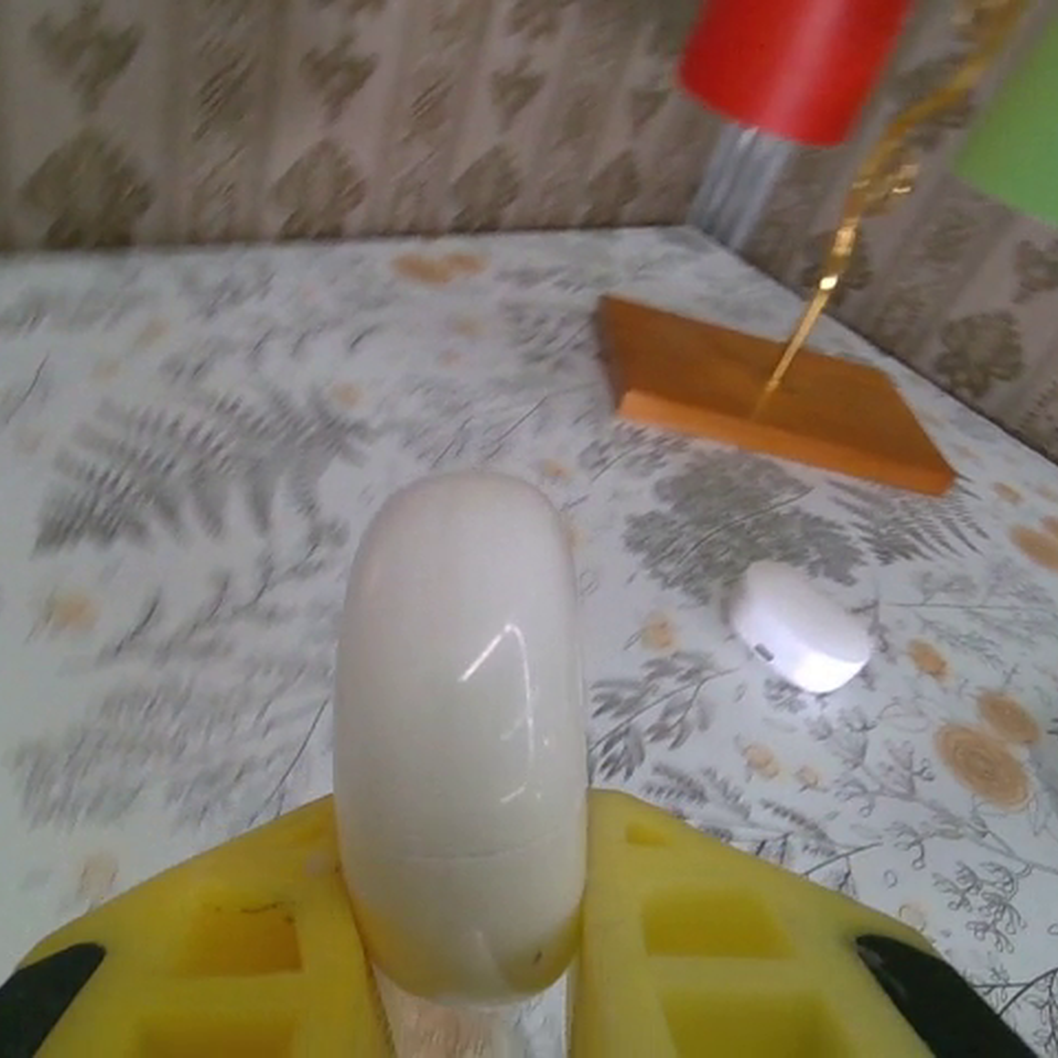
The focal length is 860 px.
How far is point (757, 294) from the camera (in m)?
0.693
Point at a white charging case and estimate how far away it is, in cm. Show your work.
Pixel: (805, 638)
Edges: (741, 584), (852, 675)
Size in the image = √((852 − 741)² + (675 − 584)²) = 144 px
Physical size ≈ 5.5 cm
Distance from the camera = focal length × physical size ÷ size in the image = 860 × 5.5 ÷ 144 = 32.8 cm
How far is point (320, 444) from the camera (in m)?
0.384
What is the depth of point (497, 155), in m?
0.604
